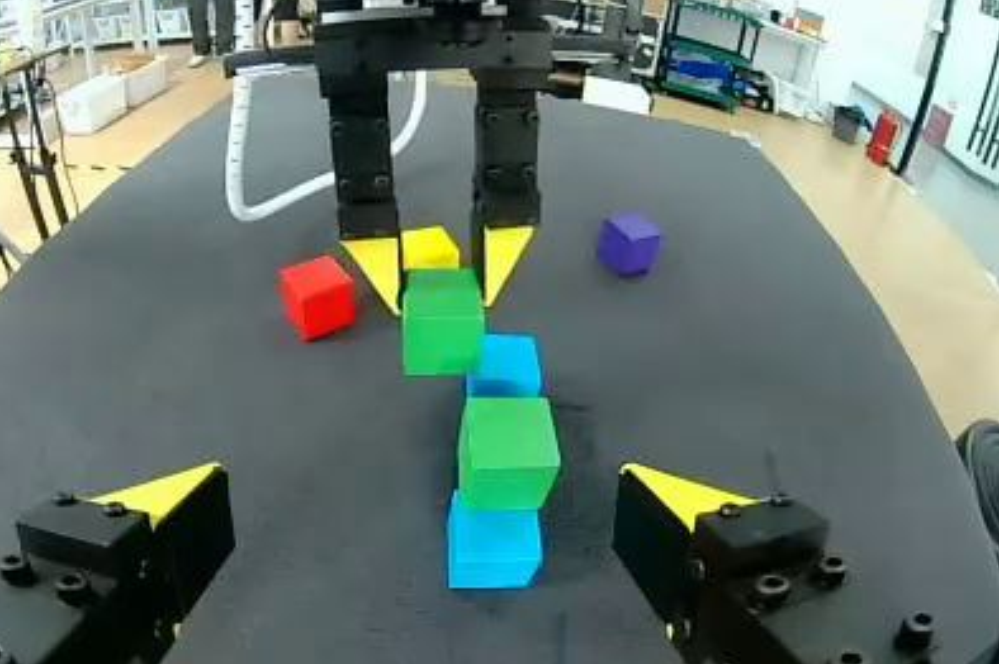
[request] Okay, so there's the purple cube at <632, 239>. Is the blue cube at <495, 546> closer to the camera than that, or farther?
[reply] closer
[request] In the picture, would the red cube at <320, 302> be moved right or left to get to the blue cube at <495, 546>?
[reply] right
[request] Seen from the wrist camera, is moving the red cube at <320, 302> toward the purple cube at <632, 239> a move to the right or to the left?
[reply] right
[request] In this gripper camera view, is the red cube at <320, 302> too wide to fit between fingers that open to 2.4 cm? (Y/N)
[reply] Y
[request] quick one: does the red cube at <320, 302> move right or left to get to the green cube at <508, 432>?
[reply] right
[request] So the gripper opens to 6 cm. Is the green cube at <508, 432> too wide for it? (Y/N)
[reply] N
